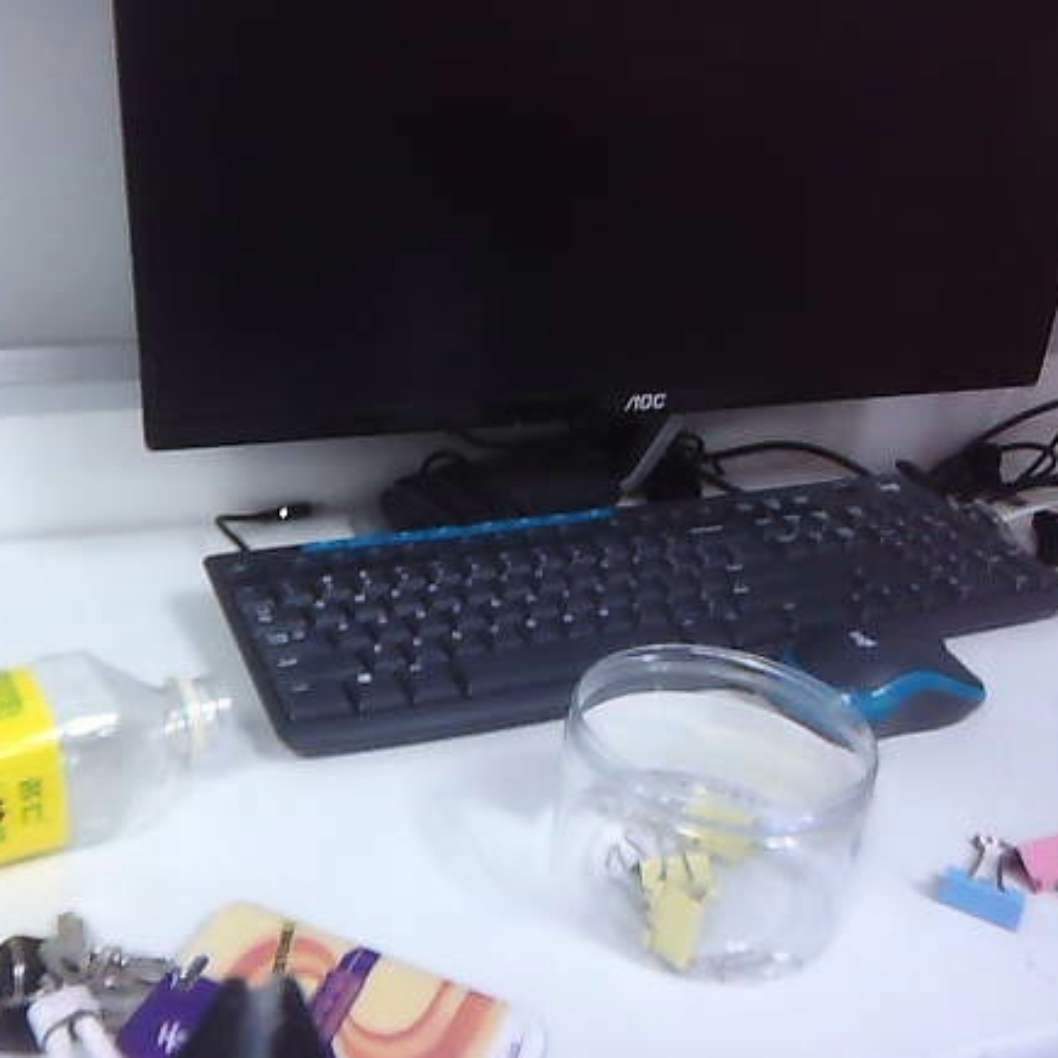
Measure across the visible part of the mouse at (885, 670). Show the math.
Real span ≈ 6.3 cm
Edge pixels: (838, 631), (951, 723)
Span in pixels = √((951 − 838)² + (723 − 631)²) = 146 px
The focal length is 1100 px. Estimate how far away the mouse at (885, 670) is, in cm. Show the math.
Depth = focal length × real span ÷ span in pixels = 1100 × 6.3 ÷ 146 = 47.5 cm
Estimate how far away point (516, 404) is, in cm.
59.2
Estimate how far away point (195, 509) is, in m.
0.657
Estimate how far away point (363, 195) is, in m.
0.518
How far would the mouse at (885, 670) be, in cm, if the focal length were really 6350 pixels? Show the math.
Depth = focal length × real span ÷ span in pixels = 6350 × 6.3 ÷ 146 = 274.0 cm
